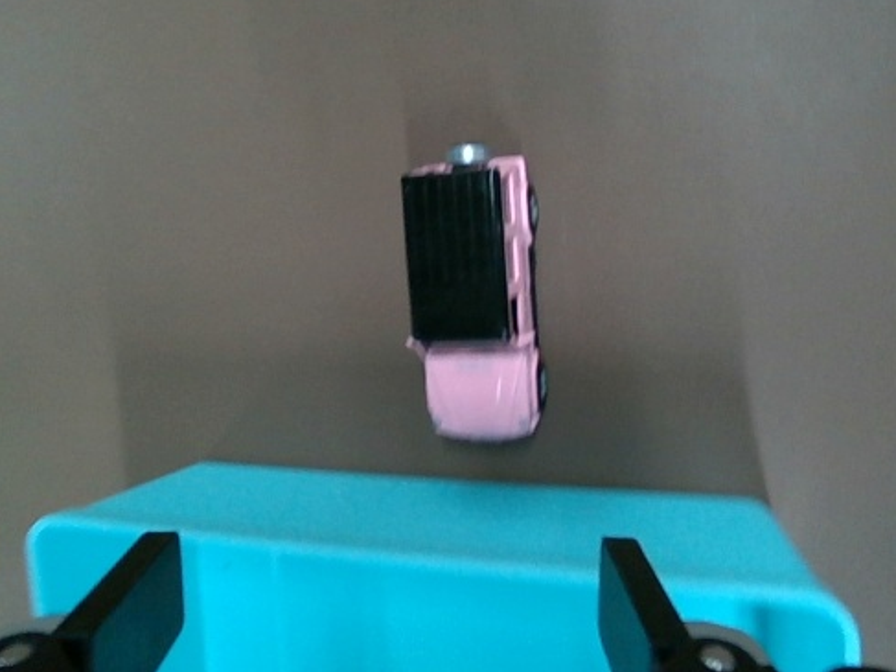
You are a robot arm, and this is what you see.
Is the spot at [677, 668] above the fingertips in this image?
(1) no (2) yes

1

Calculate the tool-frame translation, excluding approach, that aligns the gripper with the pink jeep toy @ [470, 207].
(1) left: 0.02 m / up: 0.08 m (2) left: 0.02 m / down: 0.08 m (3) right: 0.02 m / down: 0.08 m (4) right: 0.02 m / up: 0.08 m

4

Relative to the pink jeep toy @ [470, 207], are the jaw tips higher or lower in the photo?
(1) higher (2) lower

2

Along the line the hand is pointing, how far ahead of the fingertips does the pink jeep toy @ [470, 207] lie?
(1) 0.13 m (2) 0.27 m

1

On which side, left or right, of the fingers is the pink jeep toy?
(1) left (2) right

2

